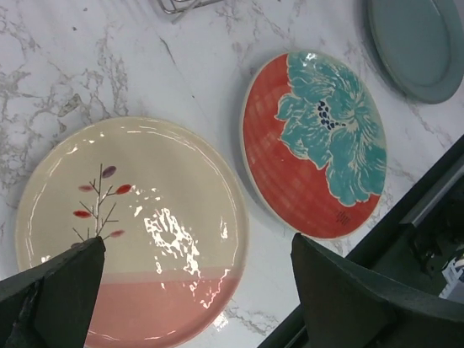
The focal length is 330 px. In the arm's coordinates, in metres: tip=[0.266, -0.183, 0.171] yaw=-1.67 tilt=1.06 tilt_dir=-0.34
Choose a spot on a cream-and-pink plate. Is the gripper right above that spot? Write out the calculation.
Cream-and-pink plate: pixel (161, 195)
Going straight down, the gripper lands at: (127, 246)
Error right in the image ≈ 0.030 m
Error up in the image ≈ 0.048 m
Image right, in the arm's axes = (cos(yaw), sin(yaw)) = (cos(-1.67), sin(-1.67)) = (-0.099, -0.995)
Image up, in the arm's axes = (-sin(yaw), cos(yaw)) = (0.995, -0.099)
Move = error right · image right + error up · image up = 0.030 · (-0.099, -0.995) + 0.048 · (0.995, -0.099) = (0.045, -0.035) m
New position = tip + move = (0.266, -0.183) + (0.045, -0.035) = (0.311, -0.218) m
Distance to move = √(0.045² + (-0.035)²) = 0.057 m
Lined up (within 0.02 m)? 0.057 ≥ 0.02, so no
